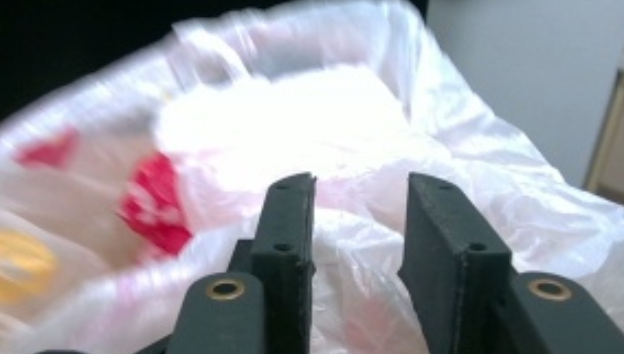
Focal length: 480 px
sensor-to-point at x=572, y=174 distance	4.8 ft
nearer the camera, the point at x=607, y=71 or the point at x=75, y=168	the point at x=75, y=168
the point at x=132, y=16 camera depth	4.1 ft
the point at x=400, y=42 camera distance	0.7 ft
the point at x=400, y=42 distance from the point at x=589, y=95	4.5 ft
spatial distance the point at x=607, y=71 to the point at x=132, y=16	4.2 ft
sensor-to-point at x=589, y=95 distance	4.5 ft
